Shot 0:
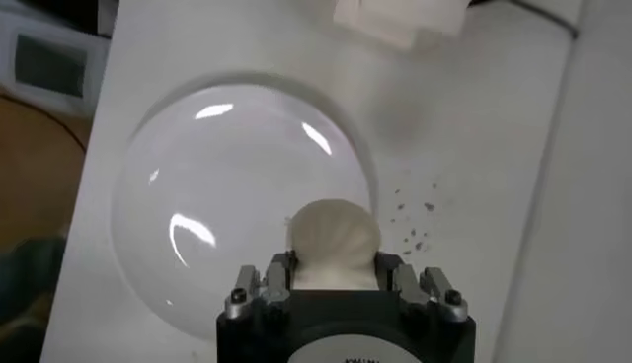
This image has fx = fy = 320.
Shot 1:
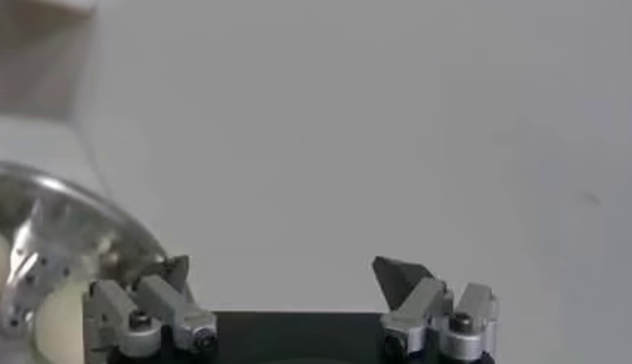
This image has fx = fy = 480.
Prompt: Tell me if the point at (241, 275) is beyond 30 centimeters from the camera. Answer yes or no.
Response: Yes.

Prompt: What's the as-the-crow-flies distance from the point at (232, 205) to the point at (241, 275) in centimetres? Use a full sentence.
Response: In the real scene, the point at (232, 205) and the point at (241, 275) are separated by 8.6 centimeters, point to point.

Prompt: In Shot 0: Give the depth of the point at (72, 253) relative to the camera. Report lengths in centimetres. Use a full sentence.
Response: As far as I can tell, the point at (72, 253) is 39.9 centimeters from the camera.

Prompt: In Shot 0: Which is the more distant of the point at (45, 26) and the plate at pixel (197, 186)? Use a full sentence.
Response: Of the point at (45, 26) and the plate at pixel (197, 186), the one farther from the camera is the point at (45, 26).

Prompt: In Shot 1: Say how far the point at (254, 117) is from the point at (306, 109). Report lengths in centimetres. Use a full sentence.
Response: Taking depth into account, the point at (254, 117) and the point at (306, 109) are 7.9 centimeters apart.

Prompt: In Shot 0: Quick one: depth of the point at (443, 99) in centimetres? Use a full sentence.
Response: The camera's distance to the point at (443, 99) comes out to 44.1 centimeters.

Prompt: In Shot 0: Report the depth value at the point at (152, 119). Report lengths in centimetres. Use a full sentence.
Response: The picture puts the point at (152, 119) at a depth of 40.0 centimeters.

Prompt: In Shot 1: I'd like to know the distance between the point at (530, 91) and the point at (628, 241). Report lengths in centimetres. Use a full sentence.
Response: The distance from the point at (530, 91) to the point at (628, 241) is 12.3 centimeters.

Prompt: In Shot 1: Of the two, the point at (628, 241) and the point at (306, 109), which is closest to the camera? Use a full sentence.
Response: Depth-wise, of the point at (628, 241) and the point at (306, 109), the nearer is the point at (628, 241).

